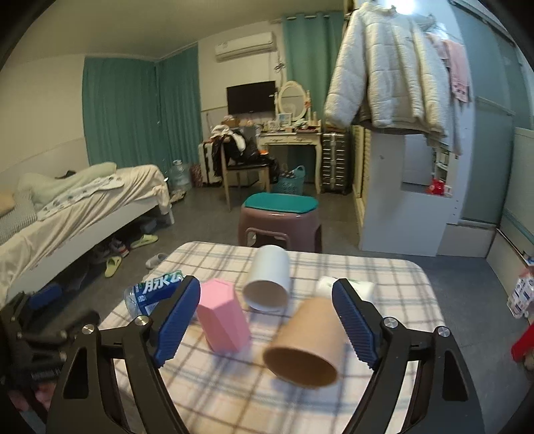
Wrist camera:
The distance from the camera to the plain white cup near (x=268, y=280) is twenty-eight centimetres.
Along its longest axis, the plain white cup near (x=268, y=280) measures eleven centimetres.
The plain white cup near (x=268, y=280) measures seven centimetres across.
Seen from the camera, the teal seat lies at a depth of eighty-five centimetres.
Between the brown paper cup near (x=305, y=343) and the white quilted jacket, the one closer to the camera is the brown paper cup.
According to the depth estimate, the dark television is two hundred forty-two centimetres from the camera.
